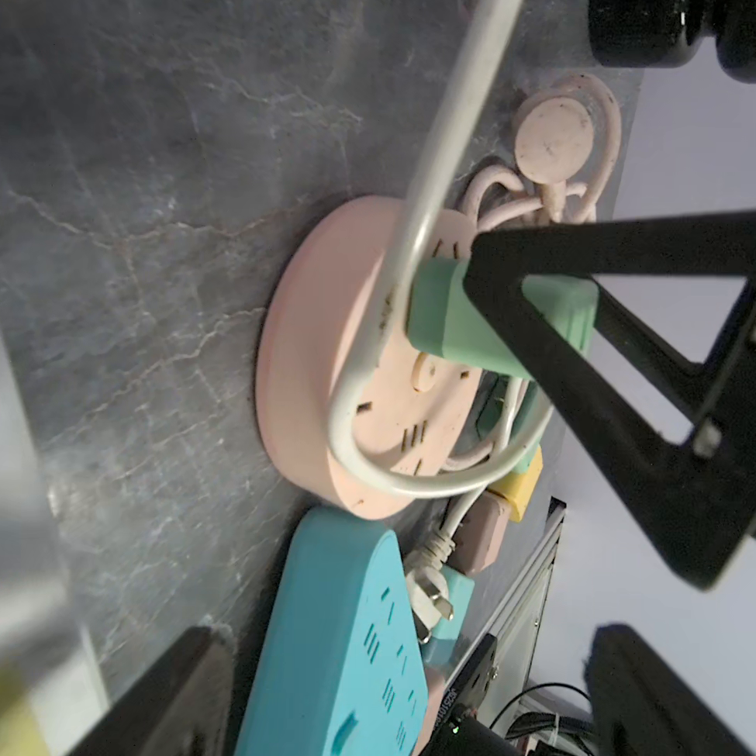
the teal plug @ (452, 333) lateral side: right
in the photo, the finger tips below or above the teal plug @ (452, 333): below
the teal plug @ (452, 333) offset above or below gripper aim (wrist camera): 2.7 cm up
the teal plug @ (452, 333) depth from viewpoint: 14.7 cm
